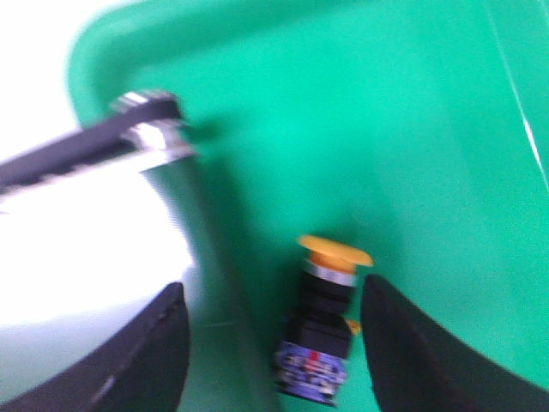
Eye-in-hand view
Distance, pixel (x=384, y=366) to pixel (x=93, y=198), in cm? About 12.7 cm, straight-line.
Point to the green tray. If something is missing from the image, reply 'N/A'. (x=412, y=129)
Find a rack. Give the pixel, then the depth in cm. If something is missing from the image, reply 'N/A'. N/A
